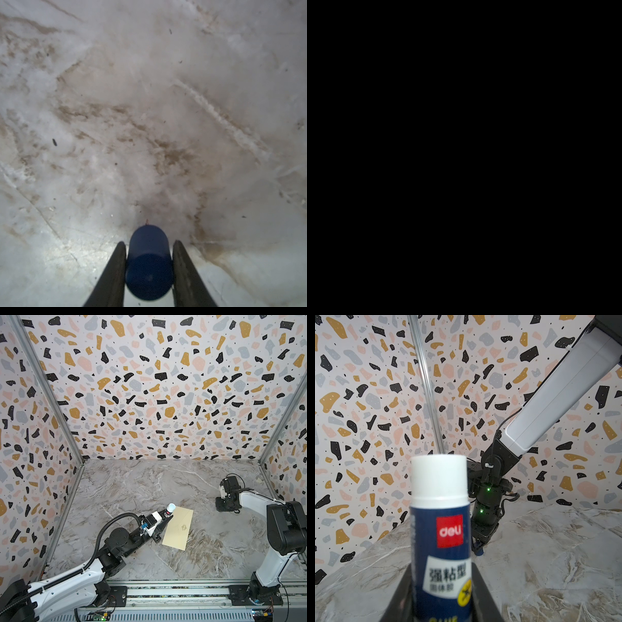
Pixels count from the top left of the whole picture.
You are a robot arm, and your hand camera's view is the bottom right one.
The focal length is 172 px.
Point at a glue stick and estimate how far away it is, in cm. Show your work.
Pixel: (441, 527)
Opposite edges: (411, 538), (470, 537)
Size in pixels = sqrt((470 - 411)**2 + (538 - 537)**2) = 59 px
Physical size ~ 2.3 cm
Distance from the camera = focal length * physical size / size in pixels = 172 * 2.3 / 59 = 6.7 cm
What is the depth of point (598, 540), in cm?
43.2
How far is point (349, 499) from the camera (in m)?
0.606
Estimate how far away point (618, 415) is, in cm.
49.9
